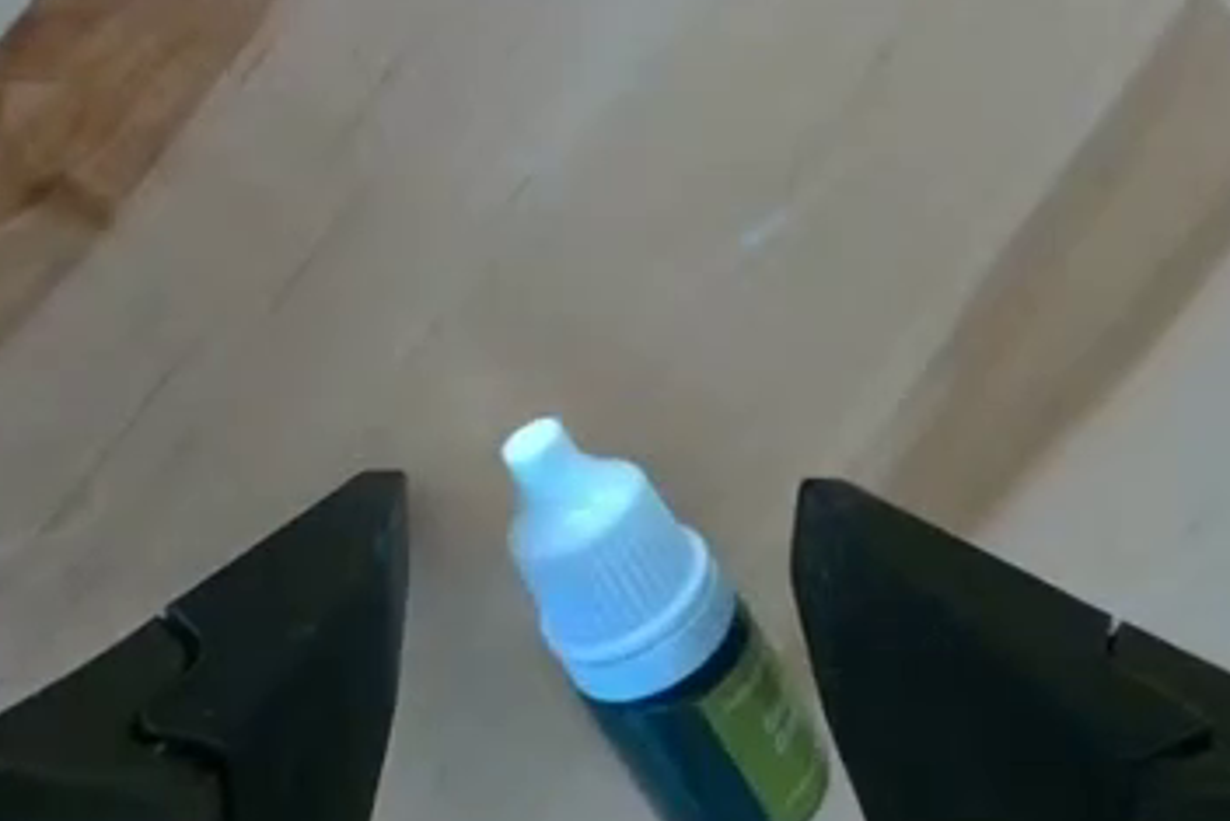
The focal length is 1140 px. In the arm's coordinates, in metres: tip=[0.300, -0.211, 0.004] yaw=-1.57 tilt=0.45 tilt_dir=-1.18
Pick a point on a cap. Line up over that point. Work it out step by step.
Cap: pixel (627, 585)
Spot straight below the gripper: (619, 537)
Offset right in the picture: about -0.005 m
Offset up in the picture: about 0.000 m
Picture right, in the arm's axes = (cos(yaw), sin(yaw)) = (cos(-1.57), sin(-1.57)) = (0.001, -1.000)
Picture up, in the arm's axes = (-sin(yaw), cos(yaw)) = (1.000, 0.001)
Move = offset right * picture right + offset up * picture up = -0.005 * (0.001, -1.000) + 0.000 * (1.000, 0.001) = (0.000, 0.005) m
Target = tip + move = (0.300, -0.211) + (0.000, 0.005) = (0.300, -0.206) m
Distance to move = sqrt(0.000^2 + 0.005^2) = 0.005 m
Already lined up (within 0.02 m)? 0.005 < 0.02, so yes
